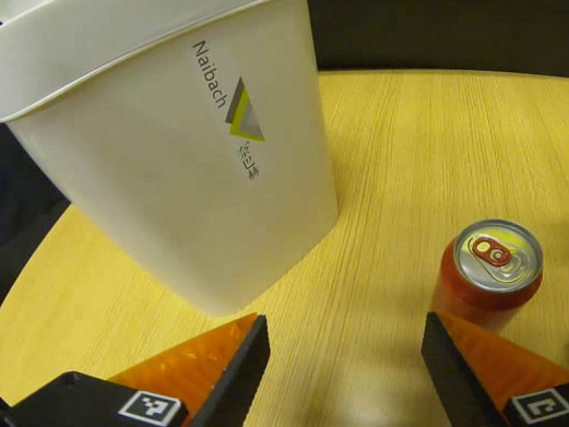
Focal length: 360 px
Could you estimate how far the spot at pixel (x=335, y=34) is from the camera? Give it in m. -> 0.448m
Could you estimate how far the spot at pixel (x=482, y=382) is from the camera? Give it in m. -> 0.082m
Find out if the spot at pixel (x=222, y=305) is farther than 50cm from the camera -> no
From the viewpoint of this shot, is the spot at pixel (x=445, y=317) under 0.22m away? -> yes
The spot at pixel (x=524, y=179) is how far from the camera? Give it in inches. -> 12.4in
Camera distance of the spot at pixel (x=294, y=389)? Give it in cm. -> 24.5cm
